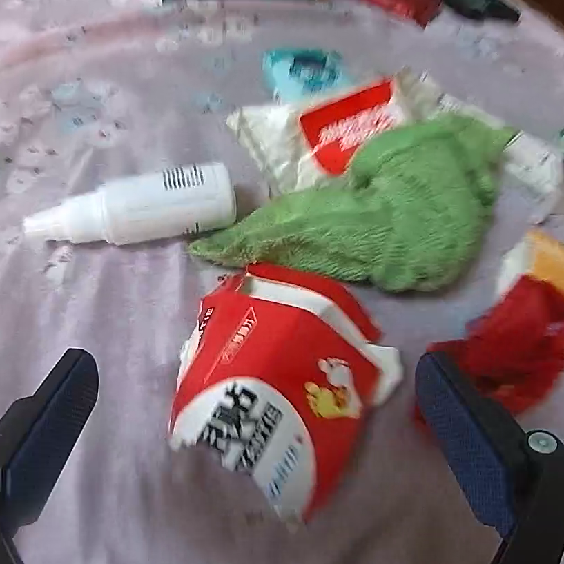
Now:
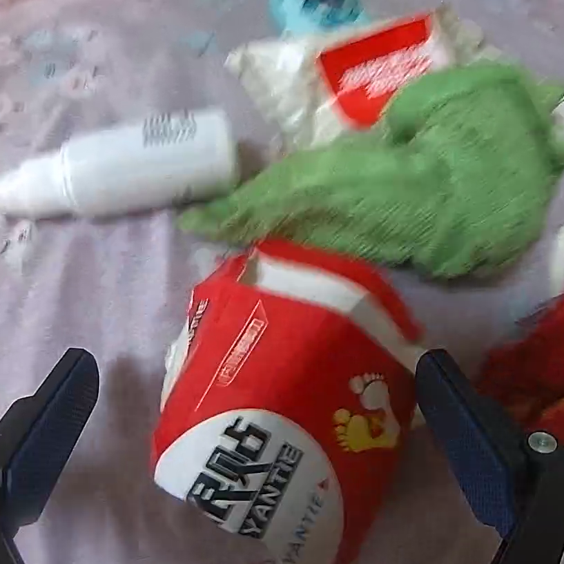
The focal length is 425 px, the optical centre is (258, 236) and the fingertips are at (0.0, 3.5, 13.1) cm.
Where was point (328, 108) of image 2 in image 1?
[308, 158]
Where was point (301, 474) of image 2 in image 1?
[282, 428]
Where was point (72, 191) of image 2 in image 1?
[108, 225]
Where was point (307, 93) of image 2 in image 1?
[291, 147]
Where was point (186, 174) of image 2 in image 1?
[196, 212]
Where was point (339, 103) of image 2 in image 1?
[317, 154]
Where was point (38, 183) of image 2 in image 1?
[78, 217]
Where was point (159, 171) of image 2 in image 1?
[175, 209]
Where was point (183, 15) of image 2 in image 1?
[190, 75]
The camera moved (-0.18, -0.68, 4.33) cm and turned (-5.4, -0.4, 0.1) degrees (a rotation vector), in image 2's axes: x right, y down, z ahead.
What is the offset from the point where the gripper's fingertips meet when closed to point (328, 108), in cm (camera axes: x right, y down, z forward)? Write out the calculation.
Same point in image 1: (308, 158)
Lens distortion: too large to triangulate
Depth ≈ 16.6 cm
Right of the camera ≈ 2.8 cm
Down from the camera ≈ -5.2 cm
From the fingertips = (right, down, depth) − fingertips = (2.8, -5.2, 16.6) − (0.0, 3.5, 13.1) = (2.8, -8.7, 3.5) cm
If I closed now, would that point be between the fingertips? no
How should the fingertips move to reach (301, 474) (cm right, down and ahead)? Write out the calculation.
Same point in image 1: (282, 428)
Lens distortion: too large to triangulate
Depth ≈ 8.7 cm
Right of the camera ≈ 1.0 cm
Down from the camera ≈ 5.5 cm
From the fingertips = (right, down, depth) − fingertips = (1.0, 5.5, 8.7) − (0.0, 3.5, 13.1) = (1.0, 2.0, -4.4) cm
If I closed now, would that point be between the fingertips? maybe
